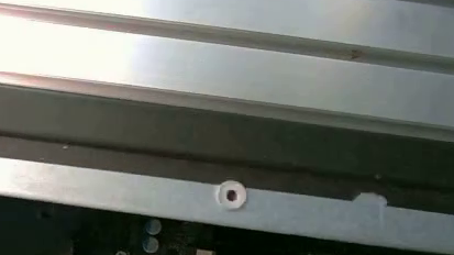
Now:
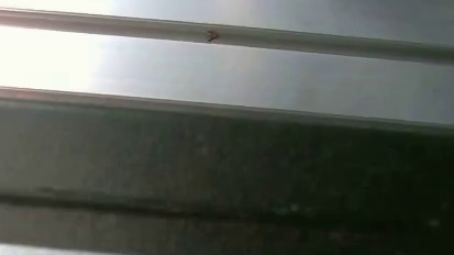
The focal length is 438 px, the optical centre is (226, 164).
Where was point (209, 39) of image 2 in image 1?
[351, 57]
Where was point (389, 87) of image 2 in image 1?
out of view
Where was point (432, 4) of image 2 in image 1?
out of view
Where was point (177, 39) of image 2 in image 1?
[326, 56]
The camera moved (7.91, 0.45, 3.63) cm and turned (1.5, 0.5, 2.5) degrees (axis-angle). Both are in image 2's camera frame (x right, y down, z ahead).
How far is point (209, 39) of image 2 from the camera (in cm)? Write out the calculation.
In image 1: (351, 57)
Lens distortion: small
Corrected for the turn = (351, 57) rotated by (-1.5, -0.5, -2.5) degrees = (342, 64)
Parallax in x = 342 - 209 = 133 px
Pixels from centre = 342 - 226 = 116 px
Depth = (focal length * move right - pixels from centre * move ahead) / parallax = (438 * 7.91 - 116 * 3.63) / 133 = (3464.58 - 421.08) / 133 = 3043.5 / 133 = 22.9 cm
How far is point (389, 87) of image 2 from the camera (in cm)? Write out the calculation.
In image 1: out of view, so can't triangulate
Estimated depth: about 21.6 cm
